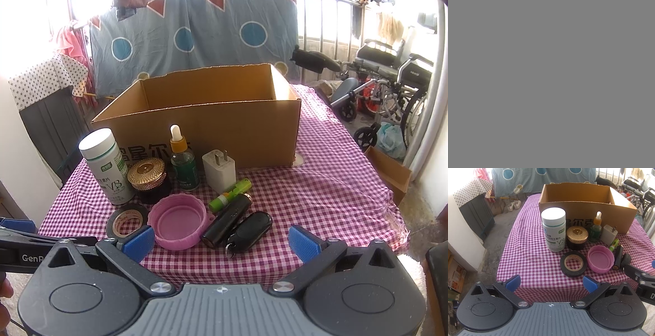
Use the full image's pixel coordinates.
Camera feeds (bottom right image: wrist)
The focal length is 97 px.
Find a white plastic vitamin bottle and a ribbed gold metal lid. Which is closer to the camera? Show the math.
White plastic vitamin bottle: at (553, 231), depth ≈ 18.8 cm
Ribbed gold metal lid: at (577, 237), depth ≈ 21.4 cm
Compare the depths: 18.8 < 21.4
Closer: white plastic vitamin bottle
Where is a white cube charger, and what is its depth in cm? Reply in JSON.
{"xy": [609, 234], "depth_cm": 21.9}
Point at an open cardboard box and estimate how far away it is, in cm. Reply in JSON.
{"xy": [616, 212], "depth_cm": 19.9}
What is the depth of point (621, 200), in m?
0.248
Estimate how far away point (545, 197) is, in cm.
28.7
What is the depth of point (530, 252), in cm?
24.7
